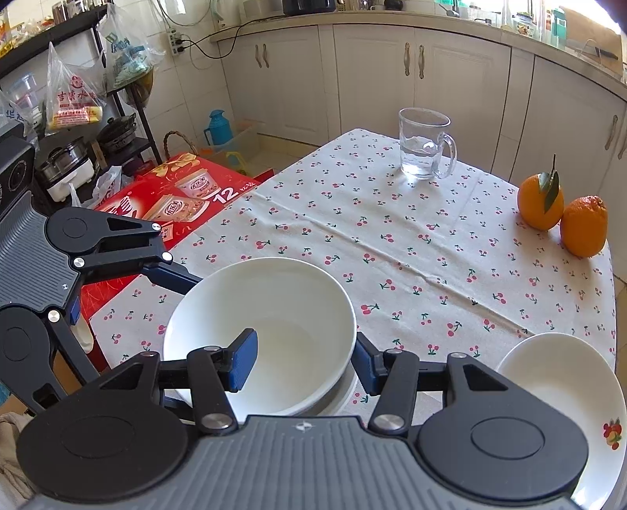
**Question:** How far off is the surface at (187, 310) from whoever took this picture? No need to be exact. Spell it out.
**Answer:** sixteen centimetres

**Question:** Depth of the surface at (544, 354) from the viewer? No need to be exact. Spell it out.
**Answer:** eighteen centimetres

**Question:** closest to cam between the surface at (280, 277) and the surface at (550, 261)?
**Answer:** the surface at (280, 277)

**Question:** Determine whether the surface at (240, 316) is positioned farther from the camera than the surface at (456, 81).
**Answer:** no

